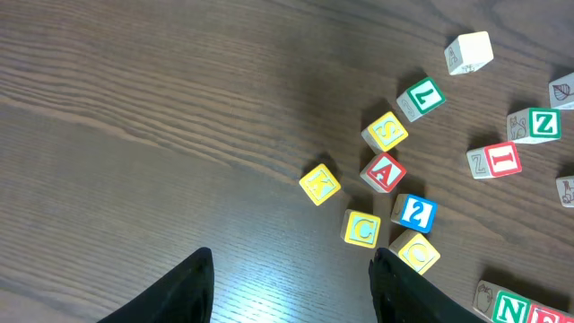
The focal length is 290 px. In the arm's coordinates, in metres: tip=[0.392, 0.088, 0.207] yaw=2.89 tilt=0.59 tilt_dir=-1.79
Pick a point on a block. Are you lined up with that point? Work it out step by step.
Block: pixel (469, 55)
Spot straight below the gripper: (291, 220)
Gap right in the picture ~ 0.177 m
Gap up in the picture ~ 0.165 m
Picture right, in the arm's axes = (cos(yaw), sin(yaw)) = (cos(2.89), sin(2.89)) = (-0.969, 0.249)
Picture up, in the arm's axes = (-sin(yaw), cos(yaw)) = (-0.249, -0.969)
Move = gap right * picture right + gap up * picture up = 0.177 * (-0.969, 0.249) + 0.165 * (-0.249, -0.969) = (-0.213, -0.116) m
Goal = tip + move = (0.392, 0.088) + (-0.213, -0.116) = (0.179, -0.028) m
Distance to move = sqrt((-0.213)**2 + (-0.116)**2) = 0.243 m
Lined up (within 0.02 m)? 0.243 >= 0.02, so no
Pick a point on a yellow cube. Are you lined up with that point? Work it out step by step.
Yellow cube: pixel (411, 247)
Spot straight below the gripper: (291, 220)
Gap right in the picture ~ 0.113 m
Gap up in the picture ~ -0.022 m
Picture right, in the arm's axes = (cos(yaw), sin(yaw)) = (cos(2.89), sin(2.89)) = (-0.969, 0.249)
Picture up, in the arm's axes = (-sin(yaw), cos(yaw)) = (-0.249, -0.969)
Move = gap right * picture right + gap up * picture up = 0.113 * (-0.969, 0.249) + (-0.022) * (-0.249, -0.969) = (-0.104, 0.049) m
Goal = tip + move = (0.392, 0.088) + (-0.104, 0.049) = (0.288, 0.137) m
Distance to move = sqrt((-0.104)**2 + 0.049**2) = 0.115 m
Lined up (within 0.02 m)? 0.115 >= 0.02, so no
